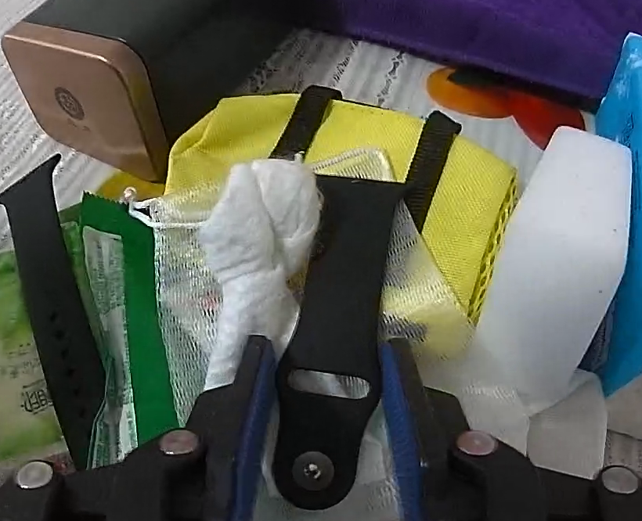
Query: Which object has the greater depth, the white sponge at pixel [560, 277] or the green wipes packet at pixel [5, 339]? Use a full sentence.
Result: For the white sponge at pixel [560, 277] versus the green wipes packet at pixel [5, 339], the deeper object is the green wipes packet.
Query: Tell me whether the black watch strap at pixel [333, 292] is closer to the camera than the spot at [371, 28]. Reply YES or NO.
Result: YES
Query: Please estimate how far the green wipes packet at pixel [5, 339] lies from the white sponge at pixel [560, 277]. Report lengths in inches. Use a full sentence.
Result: The vector from the green wipes packet at pixel [5, 339] to the white sponge at pixel [560, 277] has a length of 6.2 inches.
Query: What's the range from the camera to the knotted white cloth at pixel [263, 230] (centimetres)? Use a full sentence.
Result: Looking through the camera, the knotted white cloth at pixel [263, 230] is about 11.2 centimetres away.
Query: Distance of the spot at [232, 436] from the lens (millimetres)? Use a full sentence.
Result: Along the camera's viewing axis, the spot at [232, 436] is 80 millimetres out.
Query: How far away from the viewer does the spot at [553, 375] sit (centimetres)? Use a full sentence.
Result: The range from the camera to the spot at [553, 375] is 11.1 centimetres.
